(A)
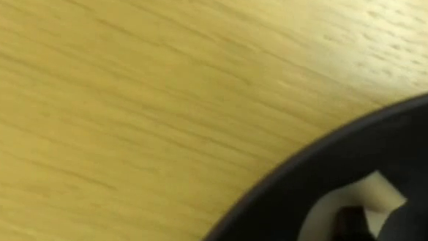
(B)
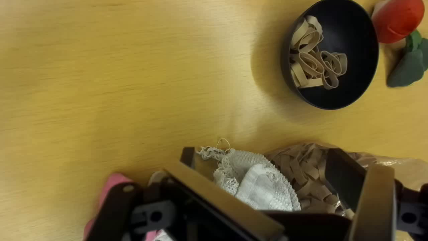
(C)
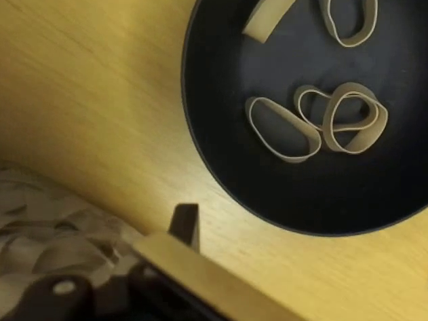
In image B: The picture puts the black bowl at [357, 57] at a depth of 448 millimetres.
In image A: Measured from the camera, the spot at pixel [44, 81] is 164 millimetres away.
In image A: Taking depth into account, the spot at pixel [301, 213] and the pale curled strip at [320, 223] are 7 millimetres apart.
